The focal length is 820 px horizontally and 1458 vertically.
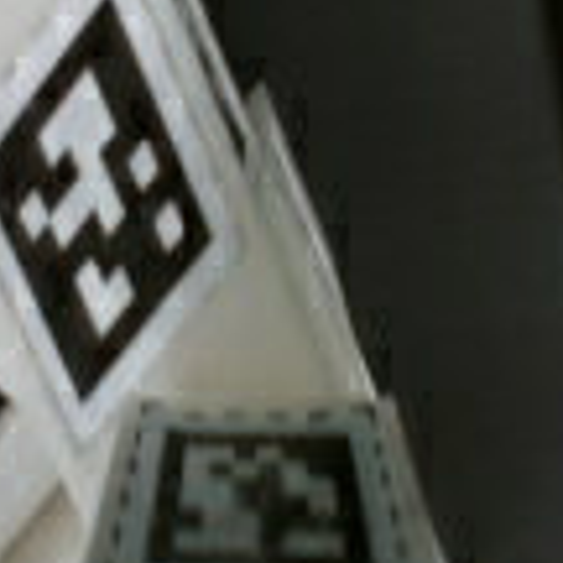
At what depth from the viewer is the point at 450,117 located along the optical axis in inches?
7.70

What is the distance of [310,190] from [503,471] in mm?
62

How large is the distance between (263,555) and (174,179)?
0.118 ft

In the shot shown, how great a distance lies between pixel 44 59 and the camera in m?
0.096

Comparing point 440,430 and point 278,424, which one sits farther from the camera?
point 440,430

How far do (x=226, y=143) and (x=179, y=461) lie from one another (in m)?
0.026

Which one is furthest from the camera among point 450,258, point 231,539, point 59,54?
point 450,258

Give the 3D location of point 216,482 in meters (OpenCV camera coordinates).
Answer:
(-0.006, 0.011, 0.079)

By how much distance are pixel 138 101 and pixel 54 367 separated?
22 mm

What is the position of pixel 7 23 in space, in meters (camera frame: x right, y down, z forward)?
(-0.033, -0.017, 0.096)

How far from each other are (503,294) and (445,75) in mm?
33

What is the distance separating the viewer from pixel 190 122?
9.8 cm

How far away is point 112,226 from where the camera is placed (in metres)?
0.099

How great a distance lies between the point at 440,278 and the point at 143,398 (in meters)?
0.114

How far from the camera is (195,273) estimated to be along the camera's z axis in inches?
3.95

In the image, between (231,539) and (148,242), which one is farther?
(148,242)

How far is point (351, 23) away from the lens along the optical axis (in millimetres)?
191

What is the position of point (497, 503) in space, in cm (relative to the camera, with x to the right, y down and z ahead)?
(5.3, 3.1, 21.0)

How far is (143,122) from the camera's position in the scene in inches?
3.85

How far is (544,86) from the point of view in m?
0.196

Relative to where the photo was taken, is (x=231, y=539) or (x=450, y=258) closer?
(x=231, y=539)

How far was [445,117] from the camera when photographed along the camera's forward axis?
19.5 centimetres

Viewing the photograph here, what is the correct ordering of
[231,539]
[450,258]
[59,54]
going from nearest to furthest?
[231,539] → [59,54] → [450,258]
